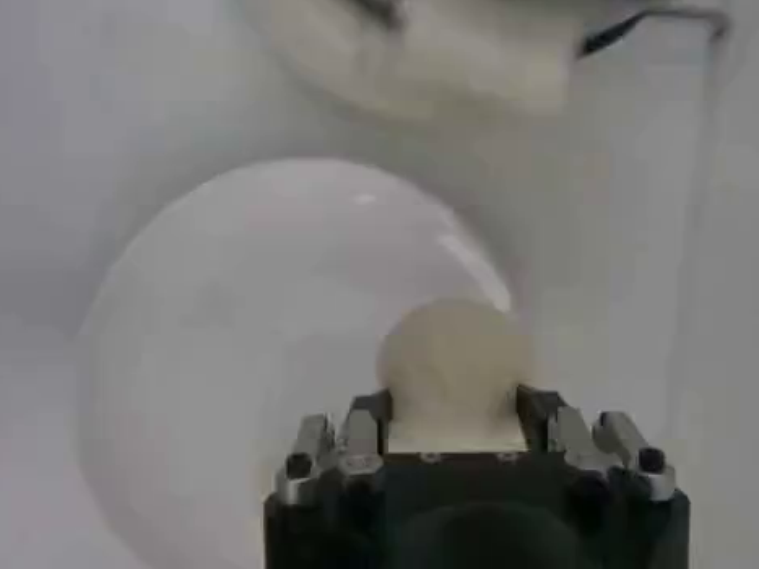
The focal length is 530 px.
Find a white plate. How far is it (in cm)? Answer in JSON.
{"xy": [218, 345], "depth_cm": 36.2}
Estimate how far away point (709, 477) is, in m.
0.509
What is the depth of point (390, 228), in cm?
39.3
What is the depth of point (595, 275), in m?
0.472
